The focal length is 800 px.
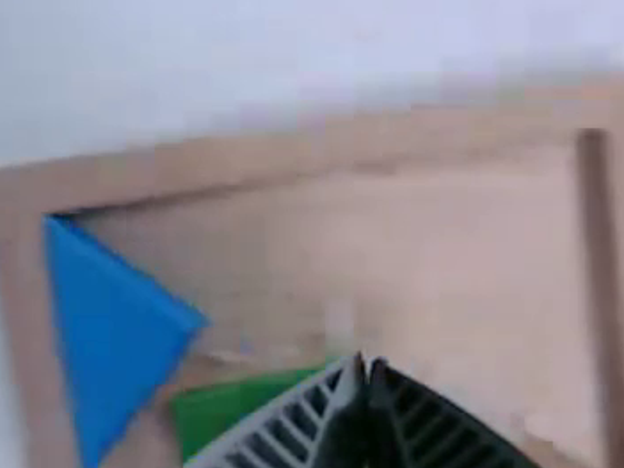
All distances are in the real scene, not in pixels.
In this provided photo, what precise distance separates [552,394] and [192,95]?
0.282 feet

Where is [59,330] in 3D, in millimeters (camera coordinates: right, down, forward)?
(-44, 17, 149)

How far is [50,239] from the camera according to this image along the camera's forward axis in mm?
149

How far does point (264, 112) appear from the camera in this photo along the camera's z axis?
0.493 ft

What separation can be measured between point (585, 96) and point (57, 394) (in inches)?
4.24

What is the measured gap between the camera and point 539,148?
14.2 centimetres

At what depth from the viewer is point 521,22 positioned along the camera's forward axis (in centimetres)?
14.3

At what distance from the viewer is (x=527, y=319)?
0.472 ft

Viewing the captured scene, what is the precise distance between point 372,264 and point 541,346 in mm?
35

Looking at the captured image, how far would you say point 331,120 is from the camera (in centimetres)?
14.6

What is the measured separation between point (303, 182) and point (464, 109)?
0.03 m

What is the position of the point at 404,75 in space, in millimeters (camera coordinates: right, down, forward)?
(17, -29, 146)

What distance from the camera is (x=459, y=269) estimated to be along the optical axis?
14.5 cm

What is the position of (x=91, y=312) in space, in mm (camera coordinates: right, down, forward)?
(-38, 14, 148)

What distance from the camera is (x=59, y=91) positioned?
15.5cm

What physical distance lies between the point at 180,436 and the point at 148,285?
0.092ft

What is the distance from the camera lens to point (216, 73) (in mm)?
151

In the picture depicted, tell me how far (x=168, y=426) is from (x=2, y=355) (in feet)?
0.11
